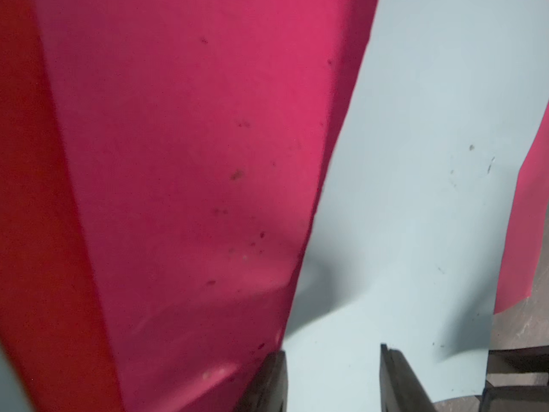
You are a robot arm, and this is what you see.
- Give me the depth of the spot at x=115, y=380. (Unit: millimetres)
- about 74 mm
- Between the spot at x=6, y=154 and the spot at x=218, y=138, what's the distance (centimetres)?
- about 3.5 cm
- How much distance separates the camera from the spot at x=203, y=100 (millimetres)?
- about 69 mm
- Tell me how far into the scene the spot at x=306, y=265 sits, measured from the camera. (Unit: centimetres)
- about 9.3 cm
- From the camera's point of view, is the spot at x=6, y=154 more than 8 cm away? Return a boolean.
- false
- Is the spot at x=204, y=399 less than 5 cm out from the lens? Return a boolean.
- false
